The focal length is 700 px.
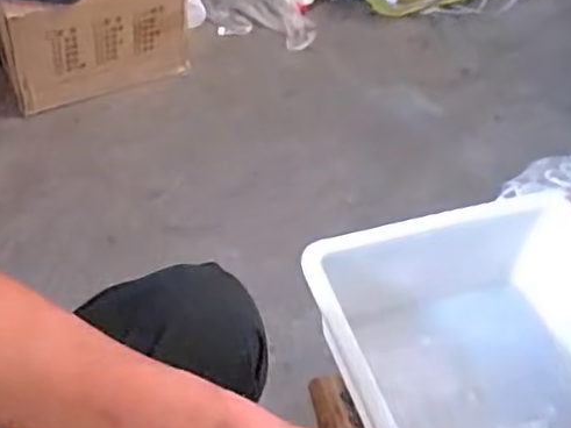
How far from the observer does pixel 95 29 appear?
115.6cm

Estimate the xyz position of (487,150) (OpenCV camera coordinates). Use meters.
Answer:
(0.387, -0.126, 1.467)

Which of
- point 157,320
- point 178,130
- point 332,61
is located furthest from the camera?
point 332,61

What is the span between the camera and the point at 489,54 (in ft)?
4.775

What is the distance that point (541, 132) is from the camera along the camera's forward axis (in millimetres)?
1440

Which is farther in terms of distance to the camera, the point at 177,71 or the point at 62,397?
the point at 177,71

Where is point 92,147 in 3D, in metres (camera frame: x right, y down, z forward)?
(-0.350, -0.121, 1.230)

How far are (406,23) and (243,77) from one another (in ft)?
1.195

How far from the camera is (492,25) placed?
58.52 inches

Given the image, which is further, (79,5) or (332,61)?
(332,61)

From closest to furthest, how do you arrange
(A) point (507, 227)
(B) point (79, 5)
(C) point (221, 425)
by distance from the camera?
(C) point (221, 425) < (A) point (507, 227) < (B) point (79, 5)

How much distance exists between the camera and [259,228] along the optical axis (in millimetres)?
1162

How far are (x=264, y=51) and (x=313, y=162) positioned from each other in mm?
285

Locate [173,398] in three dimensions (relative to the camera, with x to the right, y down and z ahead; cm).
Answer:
(-5.9, 9.5, 36.1)

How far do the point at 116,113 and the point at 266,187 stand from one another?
0.305 metres

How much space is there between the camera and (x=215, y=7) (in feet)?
4.687

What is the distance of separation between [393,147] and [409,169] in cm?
5.7

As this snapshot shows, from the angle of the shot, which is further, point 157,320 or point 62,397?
point 157,320

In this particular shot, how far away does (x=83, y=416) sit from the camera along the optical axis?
368 mm

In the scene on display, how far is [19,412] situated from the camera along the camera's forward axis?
0.373 meters

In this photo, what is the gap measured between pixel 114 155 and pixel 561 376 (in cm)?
80.7

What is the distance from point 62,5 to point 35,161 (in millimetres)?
283

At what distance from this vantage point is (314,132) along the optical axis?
4.311 ft
